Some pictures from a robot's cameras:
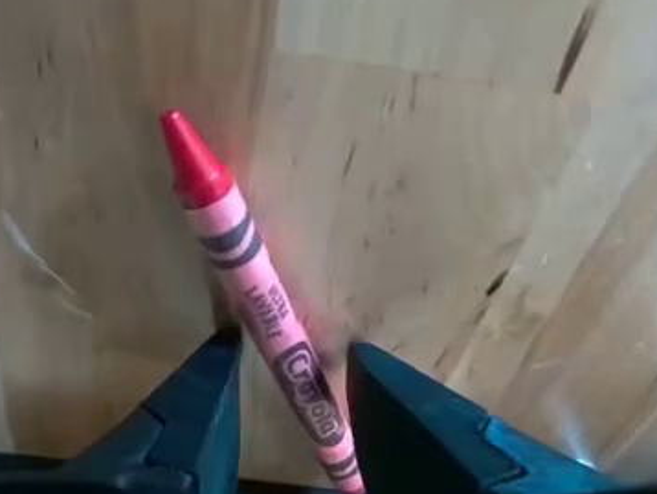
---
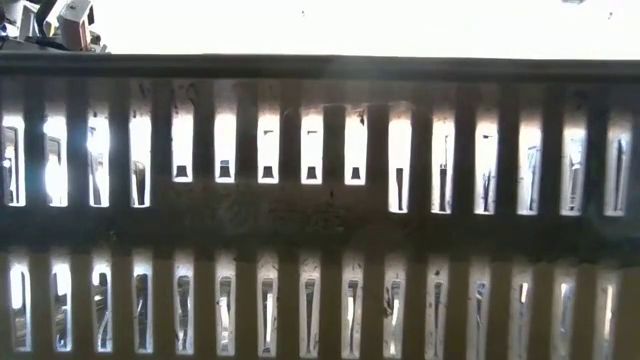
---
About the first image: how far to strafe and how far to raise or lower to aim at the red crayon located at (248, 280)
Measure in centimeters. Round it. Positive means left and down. (1, -2)
